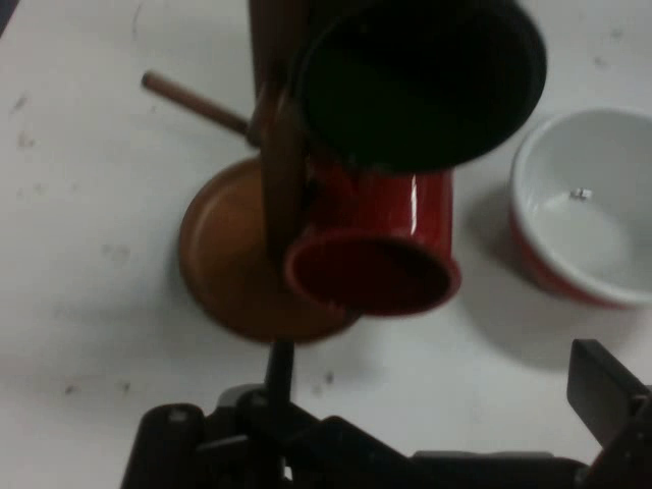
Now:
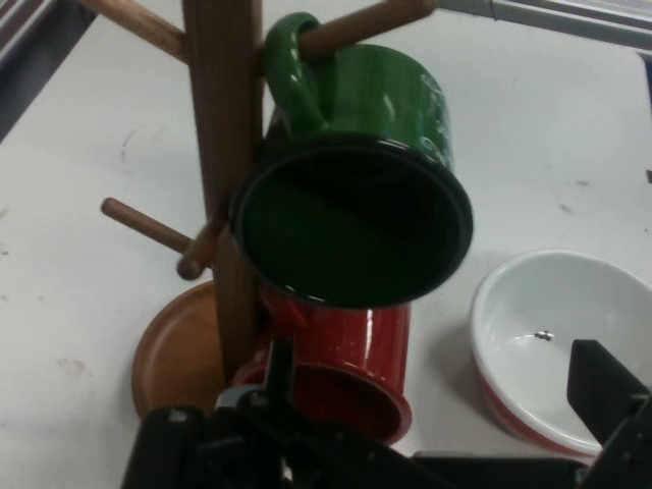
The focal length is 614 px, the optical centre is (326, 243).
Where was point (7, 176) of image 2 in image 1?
[19, 63]
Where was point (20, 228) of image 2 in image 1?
[42, 117]
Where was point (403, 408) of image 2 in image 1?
[453, 272]
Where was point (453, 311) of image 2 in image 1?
[492, 175]
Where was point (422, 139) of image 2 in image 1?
out of view
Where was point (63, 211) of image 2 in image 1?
[82, 96]
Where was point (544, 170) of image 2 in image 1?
[578, 21]
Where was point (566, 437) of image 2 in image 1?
[609, 289]
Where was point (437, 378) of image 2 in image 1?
[474, 242]
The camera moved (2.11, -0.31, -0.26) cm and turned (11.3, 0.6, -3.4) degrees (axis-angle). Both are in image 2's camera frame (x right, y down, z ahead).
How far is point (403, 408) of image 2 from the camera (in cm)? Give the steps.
Same point in image 1: (453, 272)
Lens distortion: small
Corrected for the turn = (453, 272) rotated by (-11.3, -0.6, 3.4) degrees = (444, 404)
Disparity in x = 444 - 403 = 41 px
Pixels from centre = 444 - 326 = 118 px
Depth = (focal length · move right - pixels from centre · move ahead) / disparity = (614 · 2.11 - 118 · (-0.26)) / 41 = (1295.54 - (-30.68)) / 41 = 1326.22 / 41 = 32.3 cm
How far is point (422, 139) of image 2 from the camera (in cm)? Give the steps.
Same point in image 1: out of view, so can't triangulate
Depth by eye ≈ 21.5 cm
